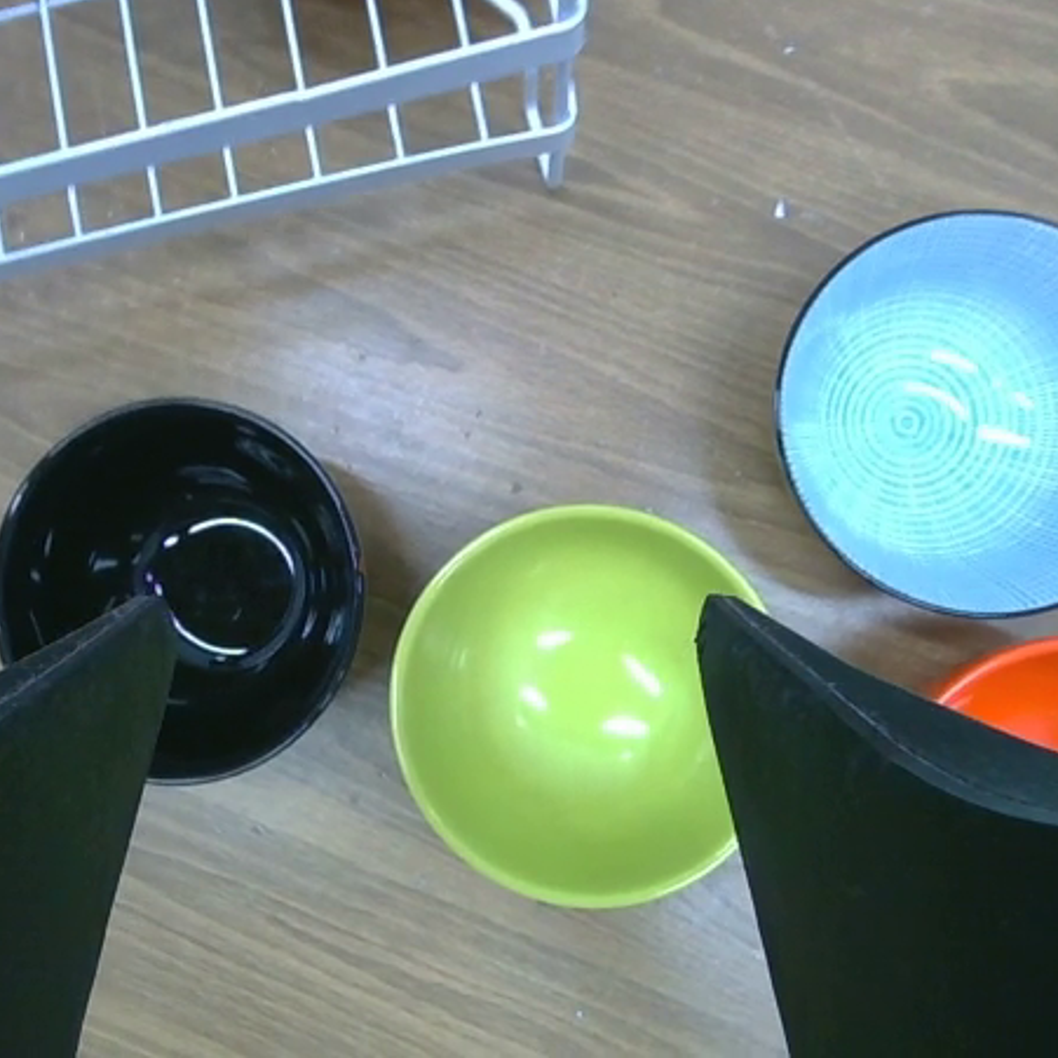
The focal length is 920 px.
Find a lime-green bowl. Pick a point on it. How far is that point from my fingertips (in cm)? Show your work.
Where the fingertips would meet: at (430, 622), depth ≈ 14.9 cm
Lime-green bowl: at (547, 716), depth ≈ 29.1 cm
Forward = object depth - fingertip depth = 29.1 - 14.9 = 14.2 cm
Right of the fingertips ≈ 3.1 cm
Down from the fingertips ≈ 4.9 cm
Total distance = √(forward² + right² + down²) = √(14.2² + 3.1² + 4.9²) = 15.3 cm
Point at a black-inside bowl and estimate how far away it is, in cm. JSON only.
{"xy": [193, 505], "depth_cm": 31.4}
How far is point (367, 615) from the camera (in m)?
0.321
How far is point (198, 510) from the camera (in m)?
0.314
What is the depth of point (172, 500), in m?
0.311
